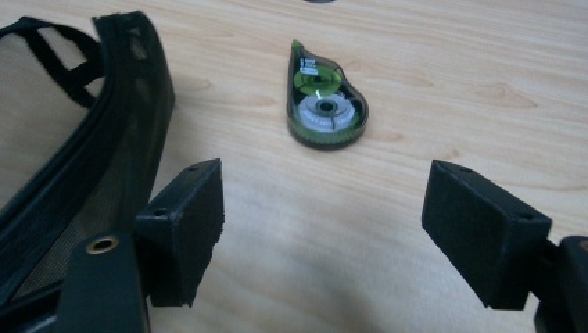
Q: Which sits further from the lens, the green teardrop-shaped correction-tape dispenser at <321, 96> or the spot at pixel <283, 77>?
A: spot at pixel <283, 77>
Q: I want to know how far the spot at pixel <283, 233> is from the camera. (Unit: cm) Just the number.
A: 14.8
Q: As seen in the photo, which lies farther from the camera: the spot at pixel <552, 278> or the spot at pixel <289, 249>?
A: spot at pixel <289, 249>
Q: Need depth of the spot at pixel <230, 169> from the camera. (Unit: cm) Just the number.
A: 17.1
